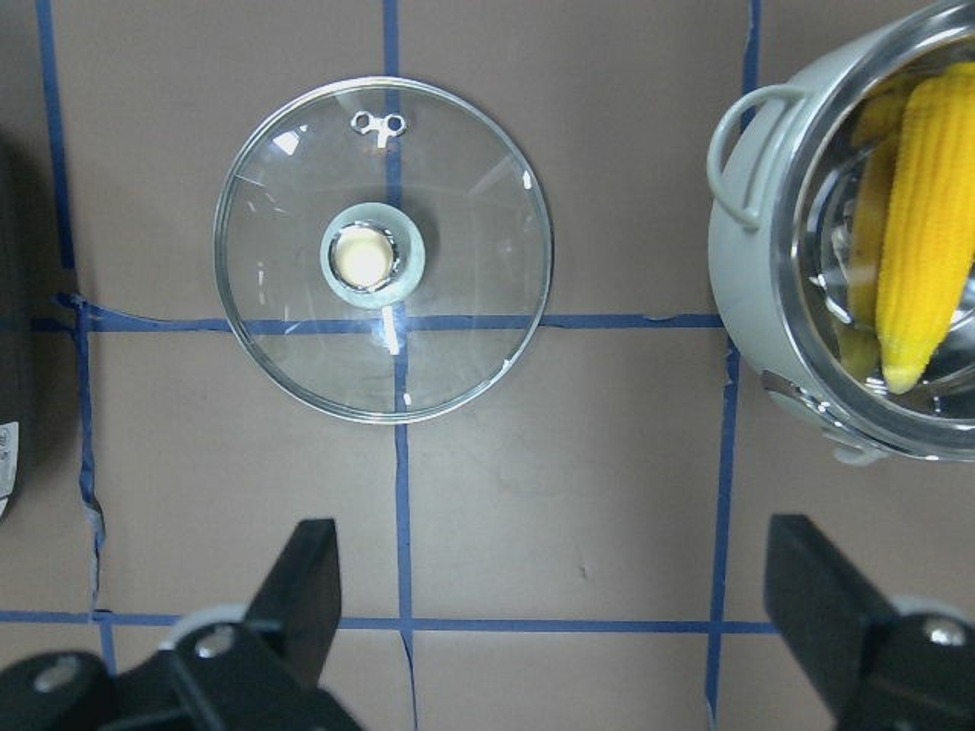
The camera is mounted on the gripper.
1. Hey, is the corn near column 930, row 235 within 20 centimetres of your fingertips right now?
no
